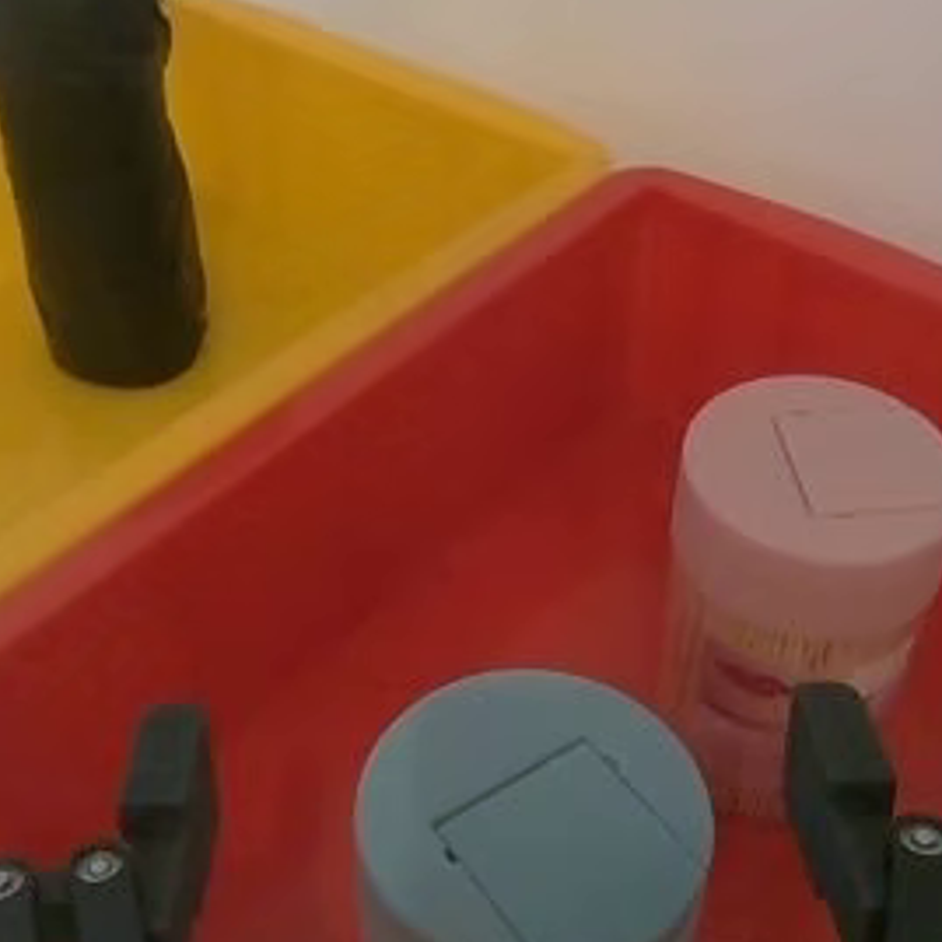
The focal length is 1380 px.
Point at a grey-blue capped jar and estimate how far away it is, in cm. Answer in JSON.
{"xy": [537, 838], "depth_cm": 18.6}
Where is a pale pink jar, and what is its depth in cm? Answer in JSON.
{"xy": [817, 534], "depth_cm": 23.3}
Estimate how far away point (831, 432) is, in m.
0.250
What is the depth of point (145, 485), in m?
0.259
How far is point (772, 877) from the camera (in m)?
0.273
